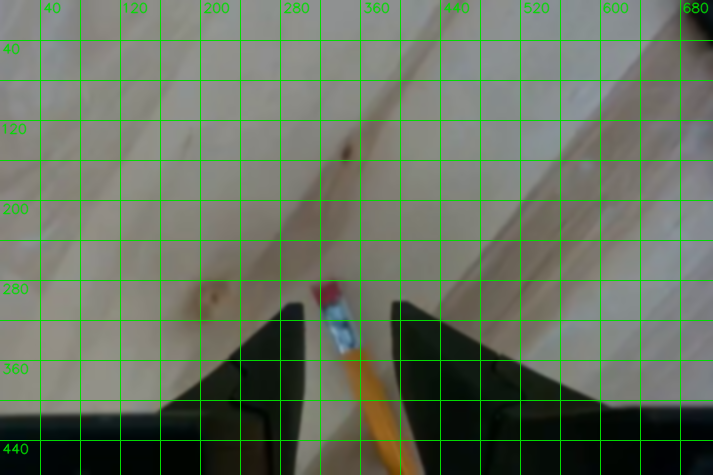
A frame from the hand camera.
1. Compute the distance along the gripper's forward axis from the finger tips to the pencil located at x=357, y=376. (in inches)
0.3
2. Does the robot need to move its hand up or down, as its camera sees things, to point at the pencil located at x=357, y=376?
down
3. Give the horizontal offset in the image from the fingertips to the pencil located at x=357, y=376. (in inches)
0.2 right
